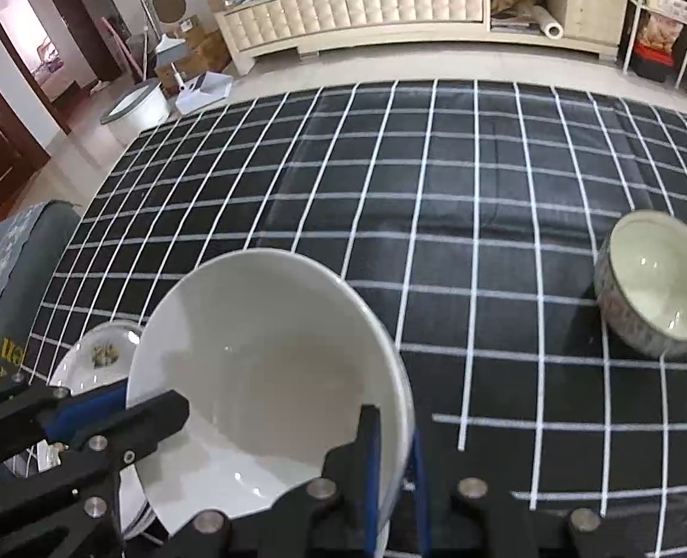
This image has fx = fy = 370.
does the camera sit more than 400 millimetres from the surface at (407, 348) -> Nope
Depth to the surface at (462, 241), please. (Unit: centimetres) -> 27.0 centimetres
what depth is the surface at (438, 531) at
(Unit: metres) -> 0.061 metres
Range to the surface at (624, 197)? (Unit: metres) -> 0.256 metres
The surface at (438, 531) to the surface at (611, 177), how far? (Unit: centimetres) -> 34.5 centimetres
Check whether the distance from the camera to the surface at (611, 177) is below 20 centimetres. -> Nope
